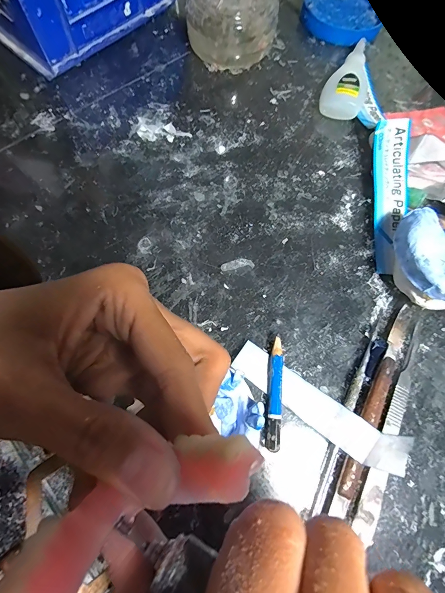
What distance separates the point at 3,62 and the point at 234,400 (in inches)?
13.06

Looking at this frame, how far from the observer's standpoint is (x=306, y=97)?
0.905ft

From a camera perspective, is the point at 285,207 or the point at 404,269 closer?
the point at 404,269

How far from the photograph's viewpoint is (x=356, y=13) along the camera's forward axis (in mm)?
314

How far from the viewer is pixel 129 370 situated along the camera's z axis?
130 millimetres

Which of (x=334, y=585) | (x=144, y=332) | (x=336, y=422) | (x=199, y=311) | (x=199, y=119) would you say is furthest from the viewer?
(x=199, y=119)

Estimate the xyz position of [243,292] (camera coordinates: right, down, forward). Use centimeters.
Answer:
(1.4, -0.3, 21.6)

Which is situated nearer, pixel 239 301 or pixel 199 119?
pixel 239 301

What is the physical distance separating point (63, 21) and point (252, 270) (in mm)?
246

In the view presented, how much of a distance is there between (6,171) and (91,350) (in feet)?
0.629

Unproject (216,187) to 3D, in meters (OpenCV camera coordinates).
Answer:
(-0.004, -0.083, 0.241)

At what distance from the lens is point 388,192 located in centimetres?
23.4

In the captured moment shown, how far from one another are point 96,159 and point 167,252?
9.9cm

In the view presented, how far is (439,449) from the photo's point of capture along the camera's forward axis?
0.619 ft

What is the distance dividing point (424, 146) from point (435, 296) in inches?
4.94

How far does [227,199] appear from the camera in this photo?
0.780ft

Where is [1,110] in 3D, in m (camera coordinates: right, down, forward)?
(-0.177, -0.150, 0.253)

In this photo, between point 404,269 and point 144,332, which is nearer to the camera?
point 144,332

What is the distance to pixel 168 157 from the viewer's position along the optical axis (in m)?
0.248

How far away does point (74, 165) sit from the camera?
0.790 feet

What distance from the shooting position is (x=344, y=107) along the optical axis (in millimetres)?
260

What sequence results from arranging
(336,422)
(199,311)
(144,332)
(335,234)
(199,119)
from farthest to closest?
(199,119)
(335,234)
(199,311)
(336,422)
(144,332)

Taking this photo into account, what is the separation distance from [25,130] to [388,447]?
0.335m
